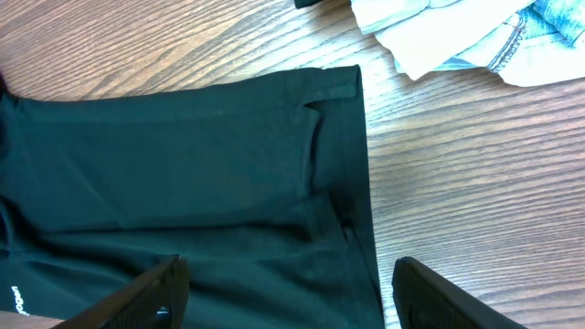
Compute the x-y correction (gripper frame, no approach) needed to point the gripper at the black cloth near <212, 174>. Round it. left by 8 centimeters, then down by 6 centimeters
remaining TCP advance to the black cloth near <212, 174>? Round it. roughly 19 centimeters
